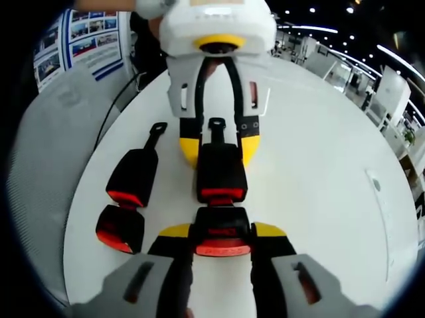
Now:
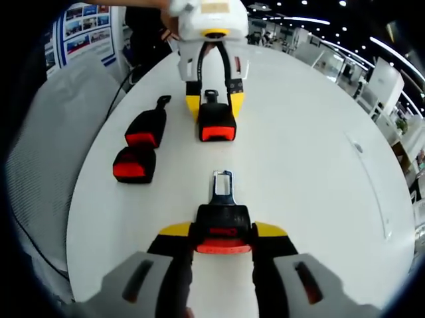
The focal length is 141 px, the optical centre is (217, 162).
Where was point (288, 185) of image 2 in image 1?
hidden
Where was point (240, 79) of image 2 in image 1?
[256, 117]
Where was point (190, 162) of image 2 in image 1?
hidden
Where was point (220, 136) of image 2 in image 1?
[225, 198]
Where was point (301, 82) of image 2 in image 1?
[317, 101]
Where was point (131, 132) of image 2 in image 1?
[112, 188]
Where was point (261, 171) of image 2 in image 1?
hidden
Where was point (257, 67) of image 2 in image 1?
[270, 82]
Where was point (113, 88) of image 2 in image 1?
[104, 107]
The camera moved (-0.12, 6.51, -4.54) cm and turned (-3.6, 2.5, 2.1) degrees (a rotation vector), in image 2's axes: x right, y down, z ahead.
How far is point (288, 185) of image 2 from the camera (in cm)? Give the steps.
In image 1: hidden, so can't triangulate
Depth by eye: about 16.2 cm
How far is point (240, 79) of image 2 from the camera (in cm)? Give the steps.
In image 1: (256, 117)
Lens distortion: too large to triangulate
Depth by eye: about 17.4 cm
